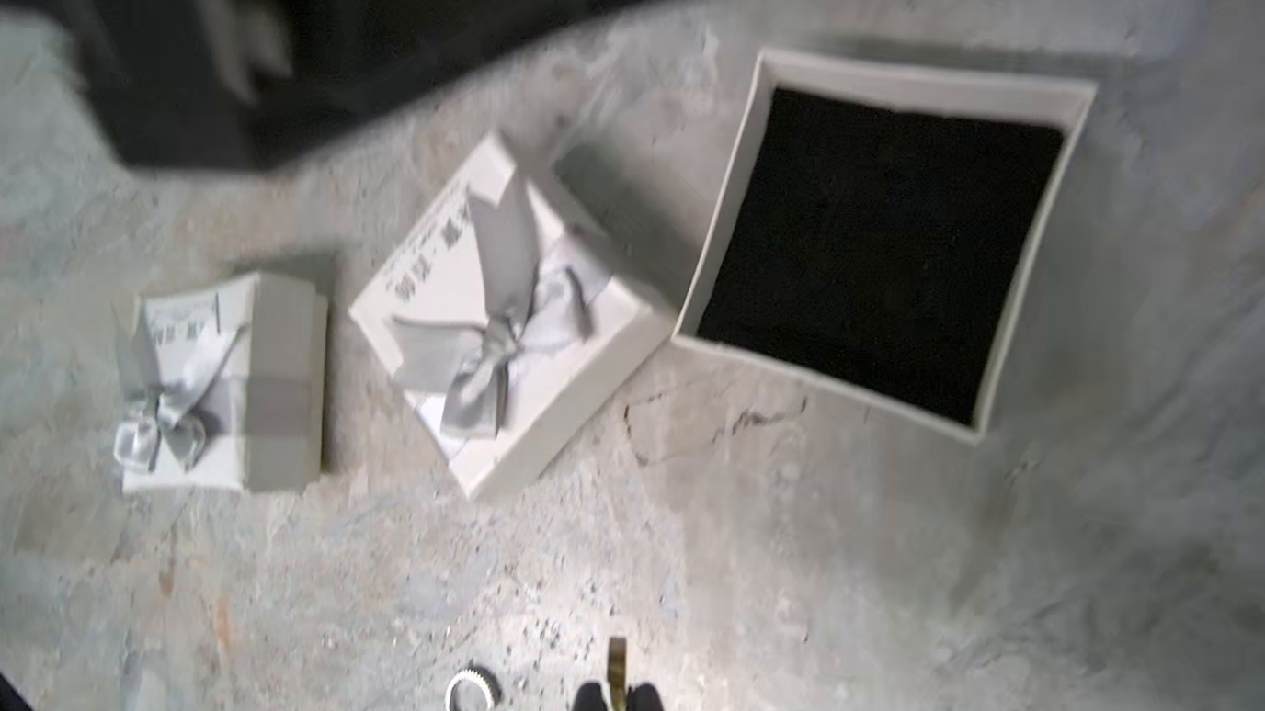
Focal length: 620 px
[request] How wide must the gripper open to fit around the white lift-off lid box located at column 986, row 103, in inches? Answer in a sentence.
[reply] To fit around the white lift-off lid box located at column 986, row 103, the fingers should spread 2.9 inches.
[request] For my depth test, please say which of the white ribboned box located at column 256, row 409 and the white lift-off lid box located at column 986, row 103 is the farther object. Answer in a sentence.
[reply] Comparing the white ribboned box located at column 256, row 409 with the white lift-off lid box located at column 986, row 103, the object at greater depth is the white ribboned box.
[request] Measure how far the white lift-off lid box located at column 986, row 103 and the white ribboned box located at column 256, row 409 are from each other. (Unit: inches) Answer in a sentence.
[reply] Taking depth into account, the white lift-off lid box located at column 986, row 103 and the white ribboned box located at column 256, row 409 are 9.3 inches apart.
